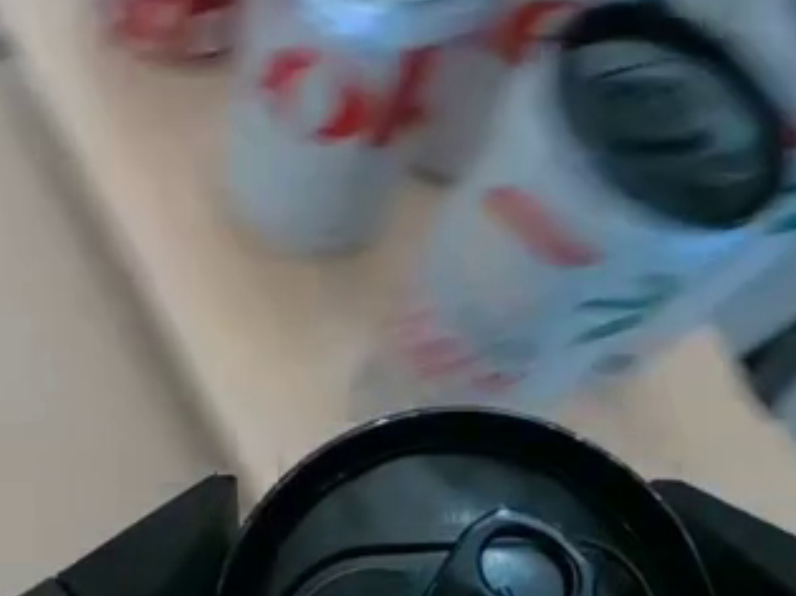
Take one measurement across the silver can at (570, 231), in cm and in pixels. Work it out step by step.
Physical size ~ 5.2 cm
Edge pixels: (469, 174), (678, 292)
Size in pixels = sqrt((678 - 469)**2 + (292 - 174)**2) = 240 px
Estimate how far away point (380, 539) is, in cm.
8.9
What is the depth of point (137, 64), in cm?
32.3
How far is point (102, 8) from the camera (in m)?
0.31
